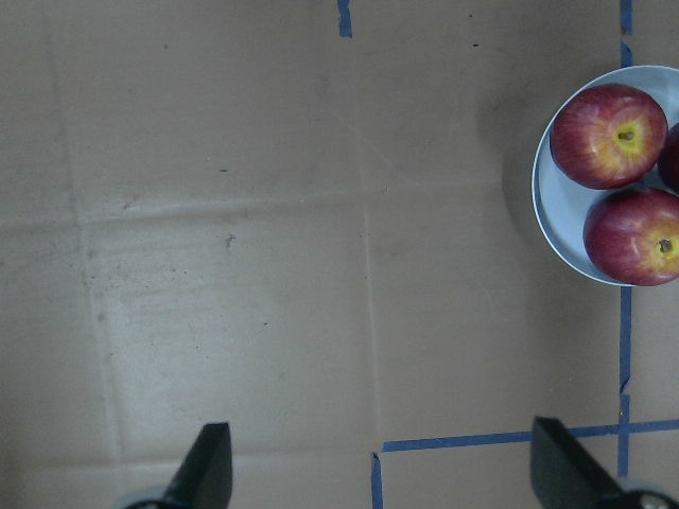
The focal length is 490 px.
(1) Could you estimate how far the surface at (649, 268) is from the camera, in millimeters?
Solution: 369
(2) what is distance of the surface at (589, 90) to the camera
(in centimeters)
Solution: 36.7
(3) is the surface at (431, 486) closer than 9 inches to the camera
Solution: no
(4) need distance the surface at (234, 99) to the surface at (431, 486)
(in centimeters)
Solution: 39.6
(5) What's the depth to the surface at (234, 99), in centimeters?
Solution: 41.5
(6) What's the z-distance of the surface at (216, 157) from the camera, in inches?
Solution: 16.6
